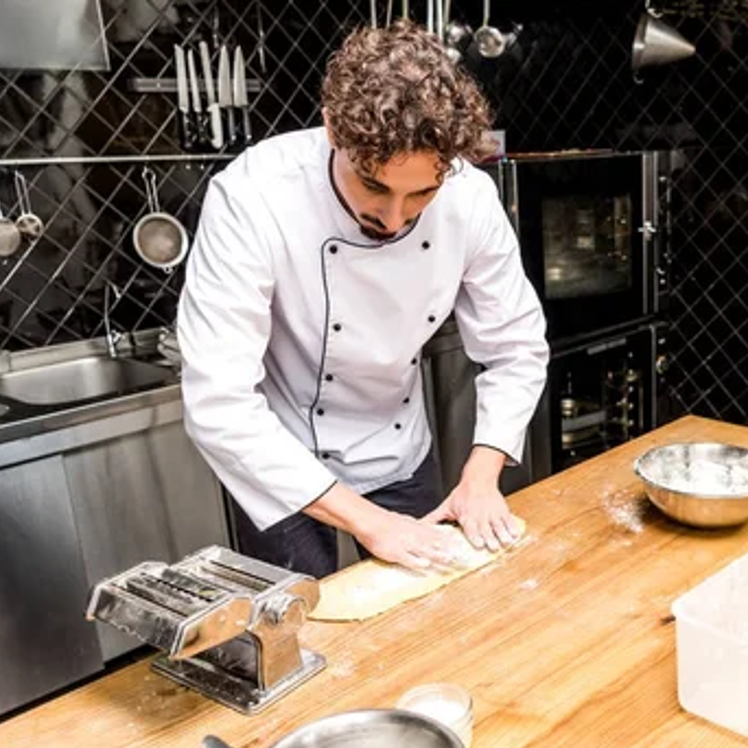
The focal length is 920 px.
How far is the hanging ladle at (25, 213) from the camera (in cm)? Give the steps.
Edge pixels: (14, 173), (40, 236)
Actual span: about 20.0 cm
Span in pixels = sqrt((40 - 14)^2 + (236 - 173)^2) = 68 px
Depth = focal length * actual span / span in pixels = 920 * 20.0 / 68 = 270.6 cm
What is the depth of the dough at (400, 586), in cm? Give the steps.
Edge pixels: (309, 612), (527, 525)
Actual span: about 35.2 cm
Span in pixels = sqrt((527 - 309)^2 + (612 - 525)^2) = 235 px
Depth = focal length * actual span / span in pixels = 920 * 35.2 / 235 = 137.8 cm
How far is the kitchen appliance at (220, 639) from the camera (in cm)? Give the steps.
Edge pixels: (114, 575), (321, 671)
Actual span: about 27.6 cm
Span in pixels = sqrt((321 - 114)^2 + (671 - 575)^2) = 228 px
Depth = focal length * actual span / span in pixels = 920 * 27.6 / 228 = 111.4 cm
